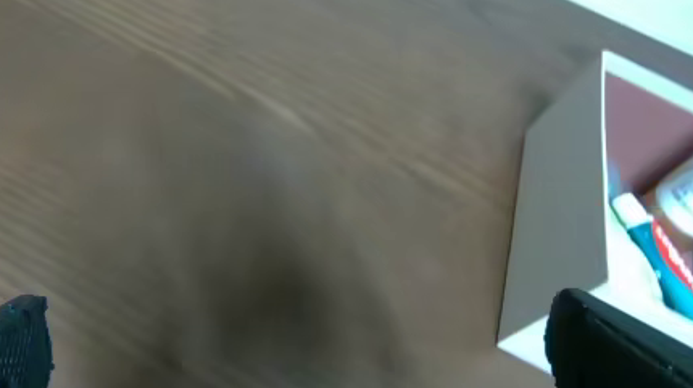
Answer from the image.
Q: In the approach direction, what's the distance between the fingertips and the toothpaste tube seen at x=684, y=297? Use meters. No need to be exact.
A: 0.19 meters
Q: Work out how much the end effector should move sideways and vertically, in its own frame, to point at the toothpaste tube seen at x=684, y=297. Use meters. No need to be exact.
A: right: 0.26 meters, down: 0.17 meters
